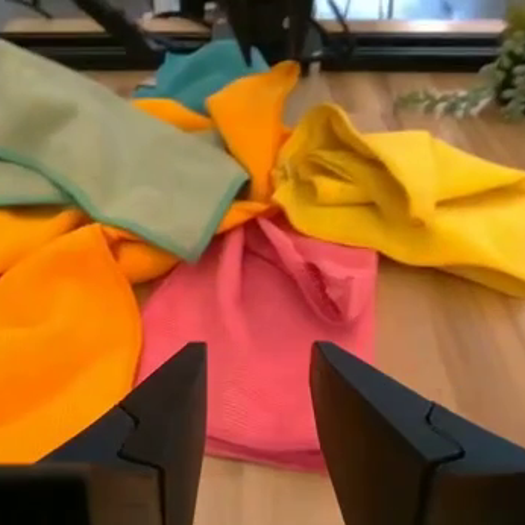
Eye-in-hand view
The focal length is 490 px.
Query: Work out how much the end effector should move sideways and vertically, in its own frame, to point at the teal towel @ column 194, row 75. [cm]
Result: left by 4 centimetres; up by 7 centimetres
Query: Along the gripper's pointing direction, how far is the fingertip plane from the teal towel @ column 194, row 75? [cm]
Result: 44 centimetres
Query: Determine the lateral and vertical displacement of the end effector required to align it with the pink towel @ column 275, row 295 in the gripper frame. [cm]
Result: right by 2 centimetres; down by 6 centimetres
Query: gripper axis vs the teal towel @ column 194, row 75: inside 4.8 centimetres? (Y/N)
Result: N
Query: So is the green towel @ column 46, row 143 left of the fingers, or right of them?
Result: left
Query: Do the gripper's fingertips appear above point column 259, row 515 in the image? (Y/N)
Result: Y
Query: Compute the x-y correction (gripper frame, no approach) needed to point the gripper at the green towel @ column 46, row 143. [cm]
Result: left by 13 centimetres; up by 2 centimetres
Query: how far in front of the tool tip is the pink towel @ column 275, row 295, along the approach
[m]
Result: 0.18 metres
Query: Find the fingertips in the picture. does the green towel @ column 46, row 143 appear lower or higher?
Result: higher
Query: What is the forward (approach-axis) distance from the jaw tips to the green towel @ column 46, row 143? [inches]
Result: 10 inches
